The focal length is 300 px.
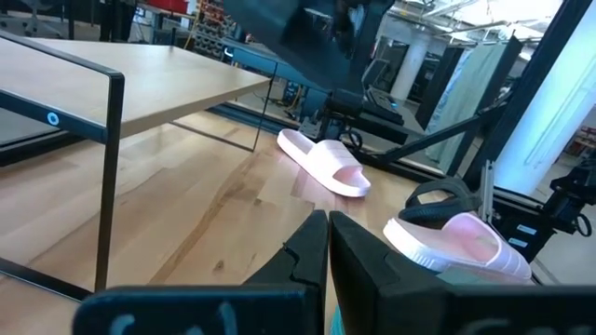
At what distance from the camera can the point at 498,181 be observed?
2.432 feet

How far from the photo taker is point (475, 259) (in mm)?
388

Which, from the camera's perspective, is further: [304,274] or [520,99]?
[520,99]

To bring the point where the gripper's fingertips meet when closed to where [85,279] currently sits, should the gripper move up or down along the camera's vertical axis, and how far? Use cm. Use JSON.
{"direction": "down", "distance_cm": 7.8}

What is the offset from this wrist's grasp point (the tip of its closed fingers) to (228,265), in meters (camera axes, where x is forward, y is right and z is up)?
(0.214, -0.088, -0.083)

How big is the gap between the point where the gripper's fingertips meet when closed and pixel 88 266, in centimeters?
27.6

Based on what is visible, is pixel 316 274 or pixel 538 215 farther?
pixel 538 215

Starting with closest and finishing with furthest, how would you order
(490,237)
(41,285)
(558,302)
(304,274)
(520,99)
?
(558,302), (304,274), (41,285), (490,237), (520,99)

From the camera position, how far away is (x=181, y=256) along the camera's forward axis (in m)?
0.32

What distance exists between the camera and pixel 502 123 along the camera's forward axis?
0.68 meters

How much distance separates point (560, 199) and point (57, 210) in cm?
97.5

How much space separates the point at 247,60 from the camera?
112.3 cm

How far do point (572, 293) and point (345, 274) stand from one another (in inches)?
1.99

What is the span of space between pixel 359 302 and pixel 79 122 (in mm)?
203

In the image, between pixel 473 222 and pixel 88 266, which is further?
pixel 473 222

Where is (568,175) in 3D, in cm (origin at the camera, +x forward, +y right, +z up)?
(72.0, 64.7, -1.2)

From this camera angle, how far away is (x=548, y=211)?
728 mm

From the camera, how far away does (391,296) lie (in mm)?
53

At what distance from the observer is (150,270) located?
0.29 metres

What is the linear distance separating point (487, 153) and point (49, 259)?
0.81 m

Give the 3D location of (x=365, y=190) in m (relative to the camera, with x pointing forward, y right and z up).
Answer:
(0.579, 0.124, -0.038)

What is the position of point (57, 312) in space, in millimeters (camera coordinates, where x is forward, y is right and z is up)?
(235, -191, -111)

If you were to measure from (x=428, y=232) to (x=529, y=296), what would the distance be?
1.362 ft

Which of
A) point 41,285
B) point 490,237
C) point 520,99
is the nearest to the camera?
point 41,285

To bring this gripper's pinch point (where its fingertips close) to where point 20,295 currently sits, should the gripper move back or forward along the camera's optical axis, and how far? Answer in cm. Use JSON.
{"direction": "forward", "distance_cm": 12.7}

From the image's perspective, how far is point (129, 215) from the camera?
0.34m

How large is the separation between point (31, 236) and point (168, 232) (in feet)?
0.40
